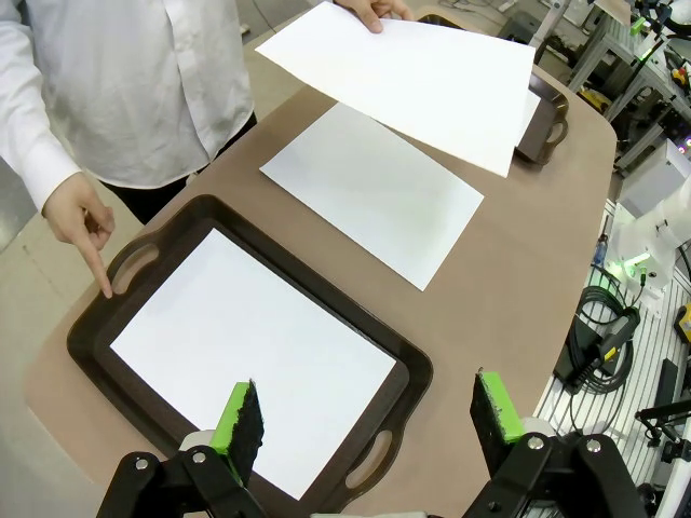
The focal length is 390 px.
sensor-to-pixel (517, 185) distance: 639 millimeters.
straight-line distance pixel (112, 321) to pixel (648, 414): 927 millimeters.
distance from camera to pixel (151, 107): 489 millimeters.
